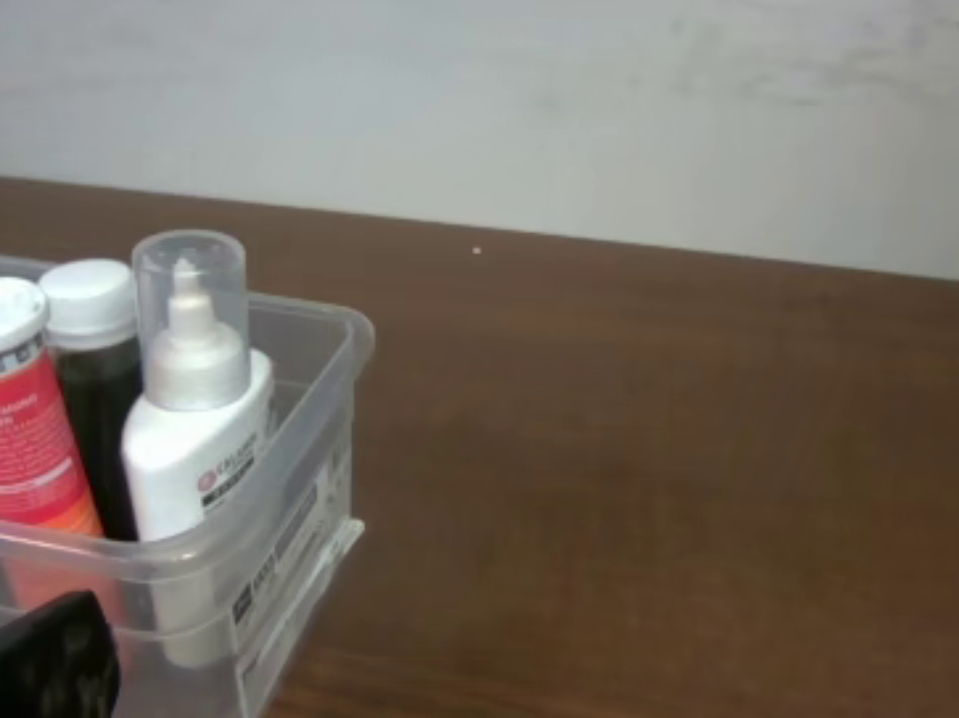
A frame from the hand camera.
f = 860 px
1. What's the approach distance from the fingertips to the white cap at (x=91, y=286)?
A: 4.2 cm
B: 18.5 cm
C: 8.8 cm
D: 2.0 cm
B: 18.5 cm
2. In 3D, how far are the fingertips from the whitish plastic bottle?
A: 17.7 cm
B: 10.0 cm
A: 17.7 cm
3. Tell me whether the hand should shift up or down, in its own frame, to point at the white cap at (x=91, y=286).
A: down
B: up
A: down
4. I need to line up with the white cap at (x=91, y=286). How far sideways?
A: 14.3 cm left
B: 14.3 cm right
A: 14.3 cm left
